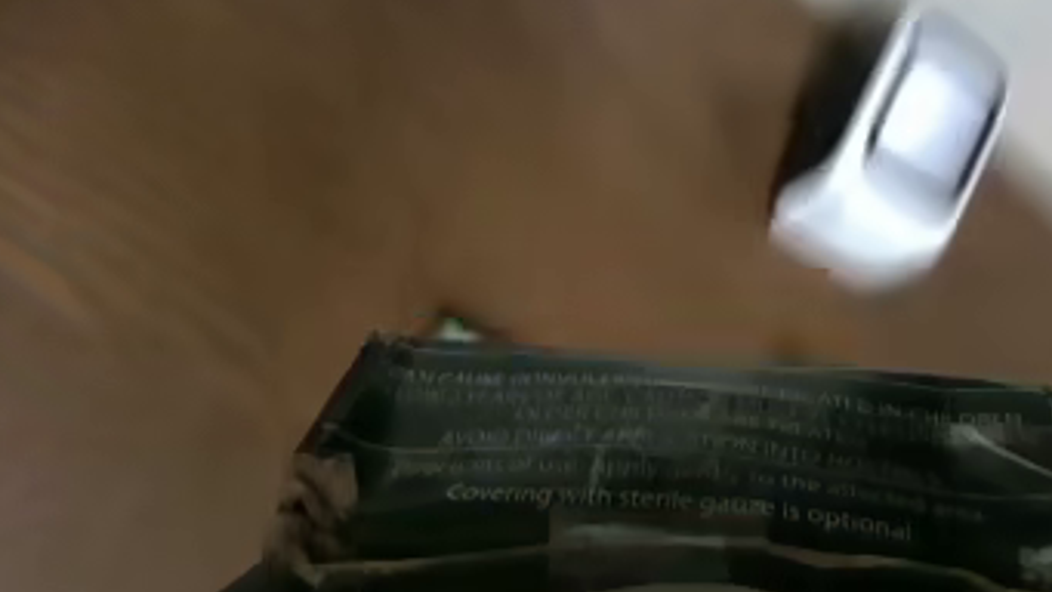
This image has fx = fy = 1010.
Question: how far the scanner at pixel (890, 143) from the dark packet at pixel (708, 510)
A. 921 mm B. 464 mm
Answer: B. 464 mm

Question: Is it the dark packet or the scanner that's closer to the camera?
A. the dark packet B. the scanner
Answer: A. the dark packet

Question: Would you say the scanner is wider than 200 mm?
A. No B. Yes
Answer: A. No

